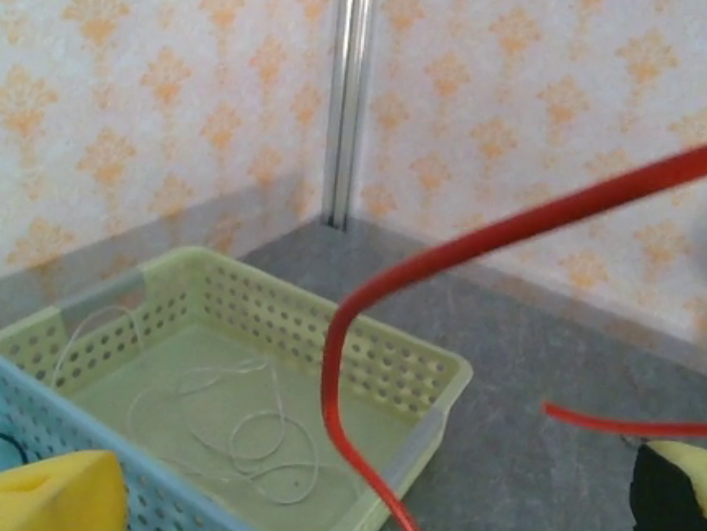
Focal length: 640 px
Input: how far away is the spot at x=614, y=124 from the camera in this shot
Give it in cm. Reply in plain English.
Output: The spot at x=614, y=124 has a depth from the camera of 66.9 cm.
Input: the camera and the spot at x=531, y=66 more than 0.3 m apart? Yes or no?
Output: yes
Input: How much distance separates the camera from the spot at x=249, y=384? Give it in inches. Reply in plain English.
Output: The spot at x=249, y=384 has a depth from the camera of 22.1 in.
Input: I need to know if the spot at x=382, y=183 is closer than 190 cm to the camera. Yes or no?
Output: yes
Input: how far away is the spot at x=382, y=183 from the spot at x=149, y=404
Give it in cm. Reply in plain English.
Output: Between the spot at x=149, y=404 and the spot at x=382, y=183, the distance is 45.0 cm.
